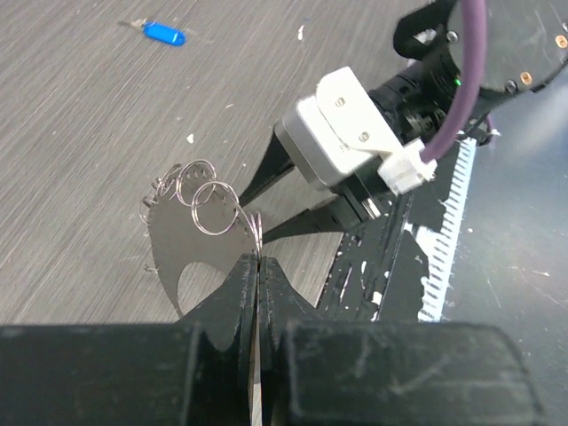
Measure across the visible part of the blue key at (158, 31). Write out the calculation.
Physical span ≈ 4.9 cm
Opposite edges: (143, 27), (184, 40)
Apparent span = √((184 - 143)² + (40 - 27)²) = 43 px
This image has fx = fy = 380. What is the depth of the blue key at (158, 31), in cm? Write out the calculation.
Distance from the camera = focal length × physical span / apparent span = 380 × 4.9 / 43 = 43.3 cm
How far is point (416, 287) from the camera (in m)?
0.404
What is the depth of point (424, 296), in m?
0.403
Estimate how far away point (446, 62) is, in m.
0.196
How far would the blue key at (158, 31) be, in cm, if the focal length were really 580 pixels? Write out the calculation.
Distance from the camera = focal length × physical span / apparent span = 580 × 4.9 / 43 = 66.1 cm
